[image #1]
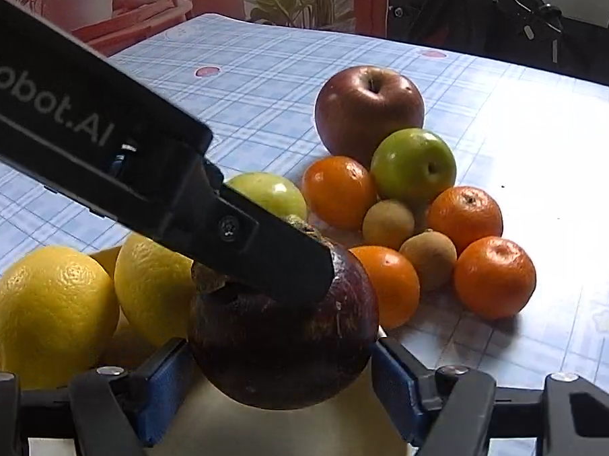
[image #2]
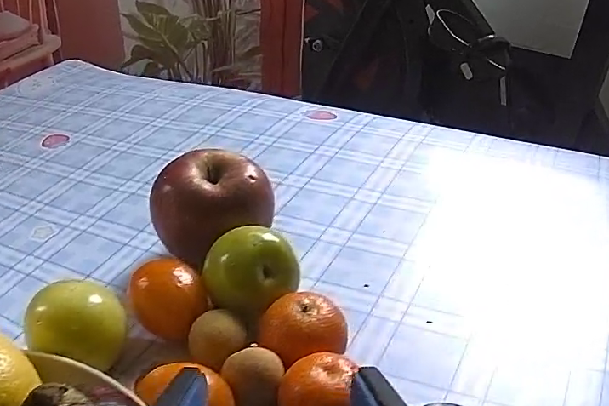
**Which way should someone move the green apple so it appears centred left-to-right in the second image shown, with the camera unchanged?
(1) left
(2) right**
(2) right

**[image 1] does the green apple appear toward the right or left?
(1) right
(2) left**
(1) right

